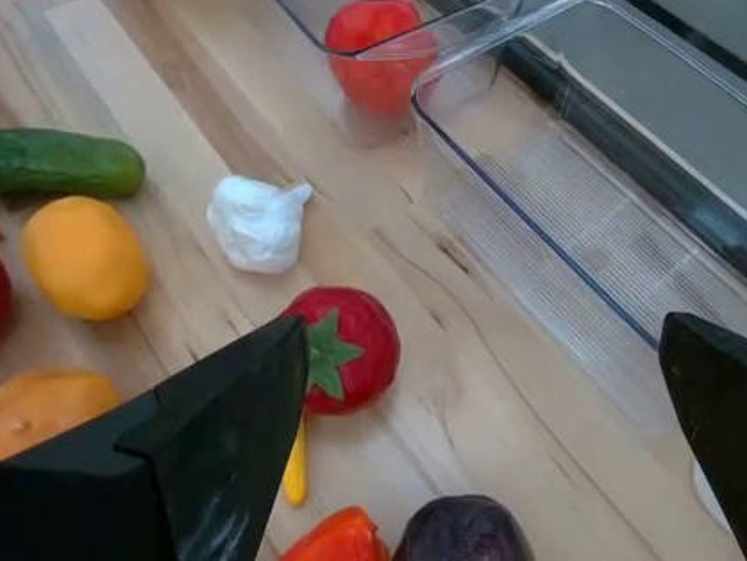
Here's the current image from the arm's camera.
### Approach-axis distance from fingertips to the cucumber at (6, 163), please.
25.3 cm.

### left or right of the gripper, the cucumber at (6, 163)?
Left, no doubt.

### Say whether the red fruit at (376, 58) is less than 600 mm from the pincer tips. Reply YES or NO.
YES

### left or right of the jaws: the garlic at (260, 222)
For the garlic at (260, 222), it's left.

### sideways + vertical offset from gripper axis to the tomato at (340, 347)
Move 5.4 cm left and 8.7 cm down.

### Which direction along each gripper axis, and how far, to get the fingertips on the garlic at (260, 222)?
Shift 10.8 cm left, 4.9 cm down and 21.5 cm forward.

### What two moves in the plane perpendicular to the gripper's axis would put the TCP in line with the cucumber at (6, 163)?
Go 27.4 cm left and 2.3 cm down.

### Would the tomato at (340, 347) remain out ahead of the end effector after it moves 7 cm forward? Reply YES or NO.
YES

